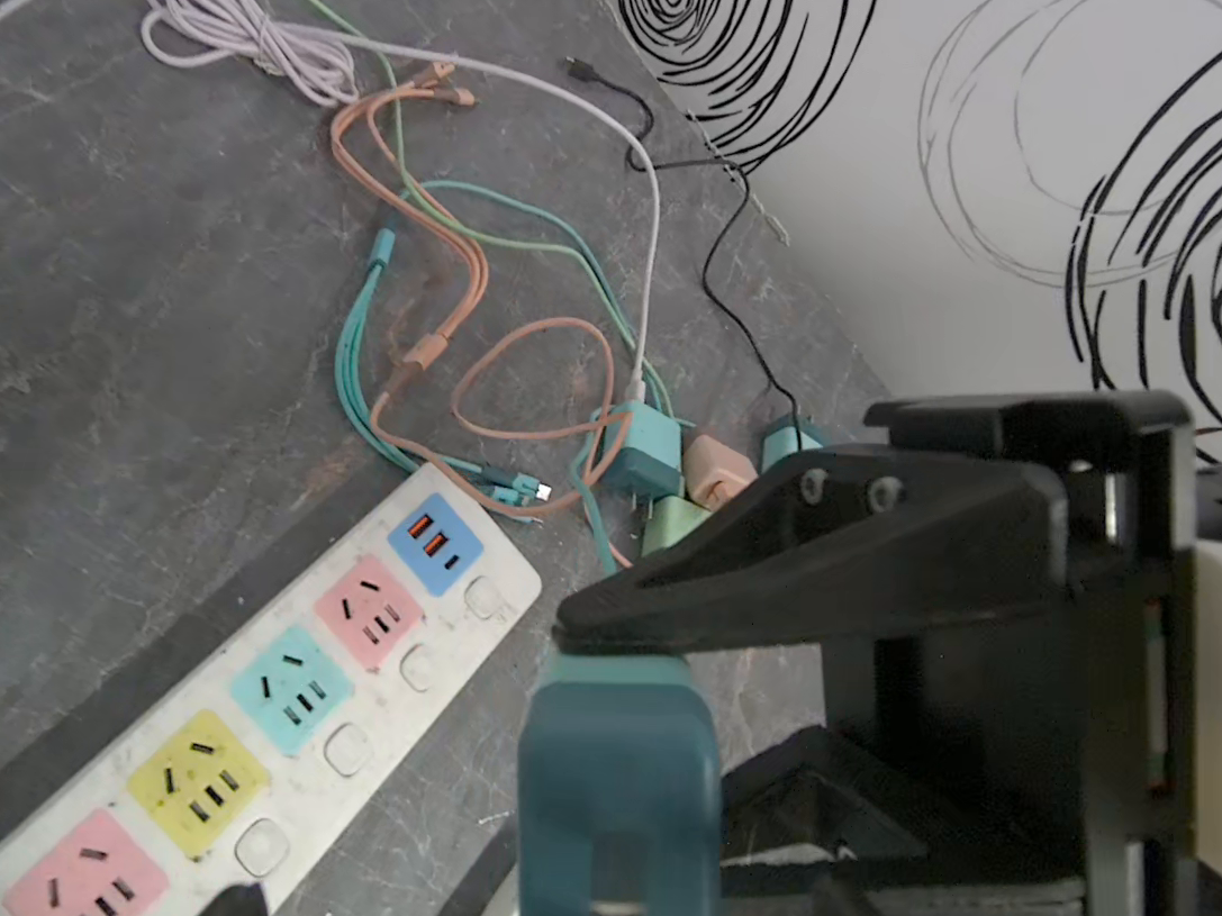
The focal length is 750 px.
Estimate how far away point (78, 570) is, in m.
0.292
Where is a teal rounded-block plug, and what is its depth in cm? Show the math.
Position in the image: (619, 827)
Edge pixels: (519, 848), (718, 848)
Apparent size = 718 - 519 = 199 px
Physical size ≈ 2.6 cm
Distance from the camera = focal length × physical size / apparent size = 750 × 2.6 / 199 = 9.8 cm
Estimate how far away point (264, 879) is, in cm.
26.3
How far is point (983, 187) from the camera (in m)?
0.546
